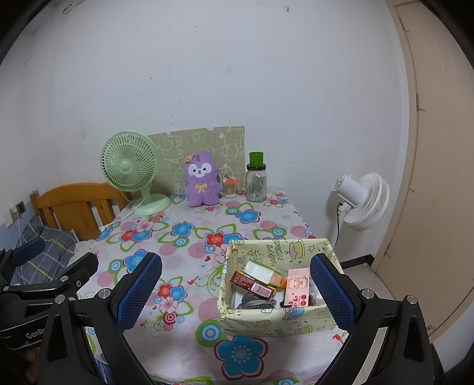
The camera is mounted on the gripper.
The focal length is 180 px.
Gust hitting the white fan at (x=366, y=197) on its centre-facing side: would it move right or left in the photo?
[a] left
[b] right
b
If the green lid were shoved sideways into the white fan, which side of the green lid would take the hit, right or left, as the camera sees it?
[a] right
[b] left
a
